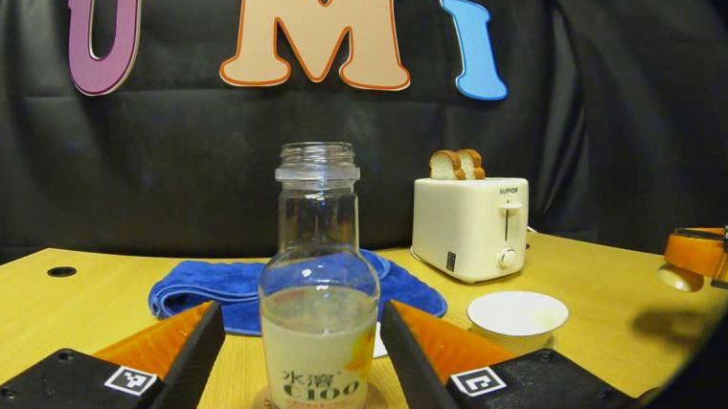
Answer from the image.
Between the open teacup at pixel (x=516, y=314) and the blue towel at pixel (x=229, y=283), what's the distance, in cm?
32.1 centimeters
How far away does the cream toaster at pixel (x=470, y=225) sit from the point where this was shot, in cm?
40.1 centimeters
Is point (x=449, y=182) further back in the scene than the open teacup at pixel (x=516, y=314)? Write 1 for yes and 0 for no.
1
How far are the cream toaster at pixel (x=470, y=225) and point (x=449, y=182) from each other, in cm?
8.1 centimeters
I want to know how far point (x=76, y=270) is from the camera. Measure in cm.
32.0 centimeters
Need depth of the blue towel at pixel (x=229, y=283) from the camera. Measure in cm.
34.7 centimeters
